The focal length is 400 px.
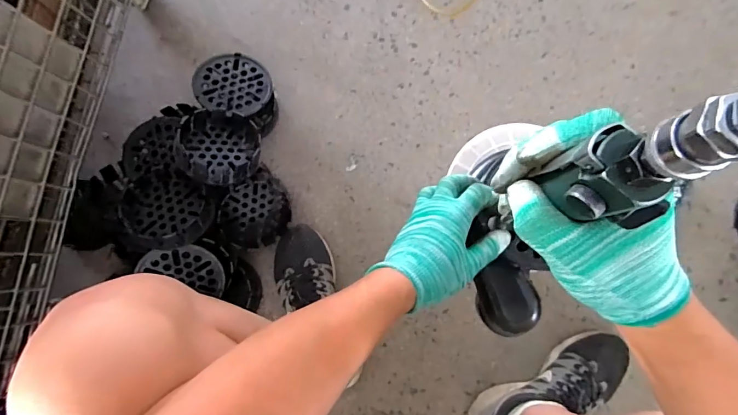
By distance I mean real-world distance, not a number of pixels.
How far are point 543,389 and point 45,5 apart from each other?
0.898 metres

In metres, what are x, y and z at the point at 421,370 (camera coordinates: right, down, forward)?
(0.095, 0.292, 0.711)

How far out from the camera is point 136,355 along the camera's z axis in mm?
247

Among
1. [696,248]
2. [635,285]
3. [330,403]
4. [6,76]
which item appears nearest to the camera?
[635,285]

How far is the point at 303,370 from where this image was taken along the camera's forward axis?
9.73 inches

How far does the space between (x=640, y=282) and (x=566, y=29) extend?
2.292ft

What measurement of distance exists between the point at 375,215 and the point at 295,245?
6.16 inches

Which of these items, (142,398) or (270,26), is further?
(270,26)

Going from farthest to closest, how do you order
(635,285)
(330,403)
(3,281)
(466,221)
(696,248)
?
(696,248) → (3,281) → (466,221) → (330,403) → (635,285)

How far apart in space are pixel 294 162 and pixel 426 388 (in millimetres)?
478

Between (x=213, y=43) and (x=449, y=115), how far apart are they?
0.481m

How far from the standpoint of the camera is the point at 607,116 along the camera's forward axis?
21.7 cm

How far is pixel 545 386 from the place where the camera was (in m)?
0.616

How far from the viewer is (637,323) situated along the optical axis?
24.8 centimetres

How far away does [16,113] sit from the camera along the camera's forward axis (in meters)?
0.492

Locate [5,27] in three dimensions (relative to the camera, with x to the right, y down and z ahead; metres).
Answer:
(-0.421, -0.208, 0.460)

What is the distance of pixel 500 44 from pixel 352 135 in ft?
1.081

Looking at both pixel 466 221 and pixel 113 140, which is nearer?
pixel 466 221

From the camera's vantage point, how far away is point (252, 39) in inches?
30.49

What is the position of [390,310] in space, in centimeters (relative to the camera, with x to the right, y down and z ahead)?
(1.8, 8.8, 34.0)

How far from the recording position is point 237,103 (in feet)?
2.256

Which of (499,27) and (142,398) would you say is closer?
(142,398)

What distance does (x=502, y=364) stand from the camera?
0.707 metres
